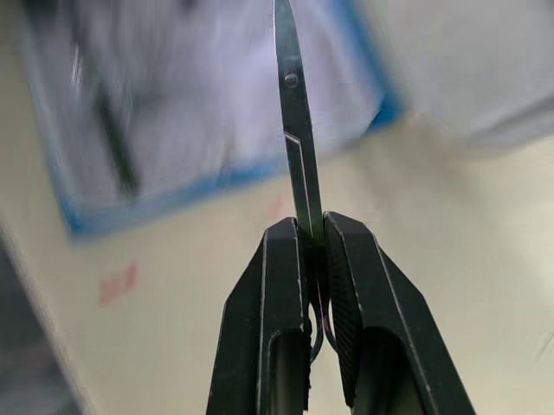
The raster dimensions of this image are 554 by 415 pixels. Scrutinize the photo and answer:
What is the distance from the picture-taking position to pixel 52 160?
178mm

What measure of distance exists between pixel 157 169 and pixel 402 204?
14.1 cm

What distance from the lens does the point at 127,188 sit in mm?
179

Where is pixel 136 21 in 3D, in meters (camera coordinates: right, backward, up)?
(-0.083, -0.198, 0.108)

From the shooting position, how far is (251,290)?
0.217 ft

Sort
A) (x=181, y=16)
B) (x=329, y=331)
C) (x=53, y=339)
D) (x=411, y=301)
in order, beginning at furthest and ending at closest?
(x=181, y=16) → (x=53, y=339) → (x=329, y=331) → (x=411, y=301)

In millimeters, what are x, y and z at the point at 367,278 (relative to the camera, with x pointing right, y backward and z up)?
(17, -65, -14)

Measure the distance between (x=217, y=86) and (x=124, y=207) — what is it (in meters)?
0.085

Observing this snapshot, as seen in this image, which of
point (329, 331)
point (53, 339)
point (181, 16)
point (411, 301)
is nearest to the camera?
point (411, 301)

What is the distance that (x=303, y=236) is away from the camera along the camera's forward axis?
90mm

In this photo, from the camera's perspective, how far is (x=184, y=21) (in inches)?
7.89

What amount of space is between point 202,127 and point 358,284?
0.150m

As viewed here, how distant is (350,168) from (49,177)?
0.538 ft

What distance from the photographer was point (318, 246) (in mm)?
89

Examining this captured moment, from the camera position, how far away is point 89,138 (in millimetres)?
181

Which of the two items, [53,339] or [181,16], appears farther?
[181,16]

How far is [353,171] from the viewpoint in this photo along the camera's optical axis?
7.75 inches

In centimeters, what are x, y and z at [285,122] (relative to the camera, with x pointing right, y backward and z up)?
(0.2, -9.7, 2.3)

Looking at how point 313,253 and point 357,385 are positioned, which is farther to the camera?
point 313,253

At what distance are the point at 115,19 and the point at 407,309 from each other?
0.220m

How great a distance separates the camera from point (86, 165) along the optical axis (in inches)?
7.00

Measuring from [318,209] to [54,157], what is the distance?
15.6 cm

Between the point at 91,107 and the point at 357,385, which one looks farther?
the point at 91,107
